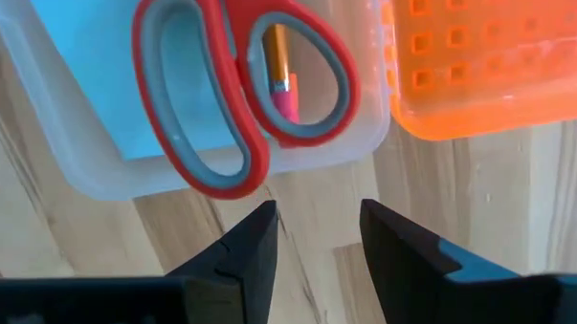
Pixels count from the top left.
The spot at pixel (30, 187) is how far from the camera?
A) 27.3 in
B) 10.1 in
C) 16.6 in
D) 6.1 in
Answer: D
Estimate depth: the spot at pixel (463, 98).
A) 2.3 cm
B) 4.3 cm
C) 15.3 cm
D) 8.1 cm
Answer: C
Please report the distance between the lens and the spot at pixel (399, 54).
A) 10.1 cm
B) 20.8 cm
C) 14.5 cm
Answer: C
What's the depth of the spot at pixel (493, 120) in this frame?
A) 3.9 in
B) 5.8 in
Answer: B
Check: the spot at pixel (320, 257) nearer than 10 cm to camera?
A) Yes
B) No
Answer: B
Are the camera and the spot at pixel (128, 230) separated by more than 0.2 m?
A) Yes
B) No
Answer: B
